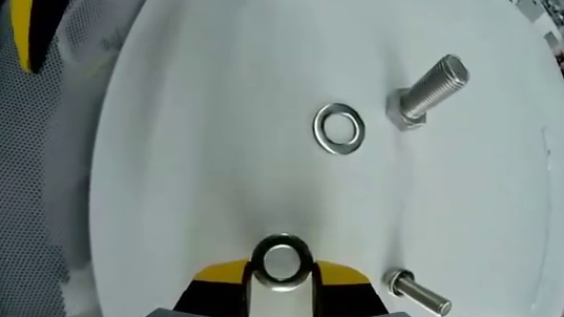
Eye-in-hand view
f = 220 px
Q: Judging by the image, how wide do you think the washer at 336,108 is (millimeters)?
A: 34 millimeters, roughly.
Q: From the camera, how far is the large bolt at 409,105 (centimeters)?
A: It's roughly 12.2 centimeters from the lens.
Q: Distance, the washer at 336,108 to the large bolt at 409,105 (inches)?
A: ~2.0 inches
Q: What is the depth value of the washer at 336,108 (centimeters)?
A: I'd say 14.2 centimeters.
